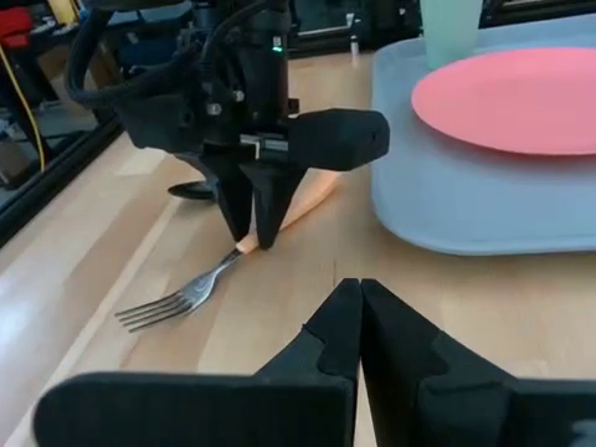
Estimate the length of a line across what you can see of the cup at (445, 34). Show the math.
Physical size ~ 6.1 cm
Endpoints: (425, 34), (476, 34)
Size in the image = 476 - 425 = 51 px
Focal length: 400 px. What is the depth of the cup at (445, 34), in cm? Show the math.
Depth = focal length * physical size / size in the image = 400 * 6.1 / 51 = 47.8 cm
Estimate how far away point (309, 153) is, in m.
0.230
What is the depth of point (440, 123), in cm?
38.5
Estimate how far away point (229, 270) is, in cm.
29.5
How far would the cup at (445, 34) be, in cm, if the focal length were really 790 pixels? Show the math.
Depth = focal length * physical size / size in the image = 790 * 6.1 / 51 = 94.5 cm
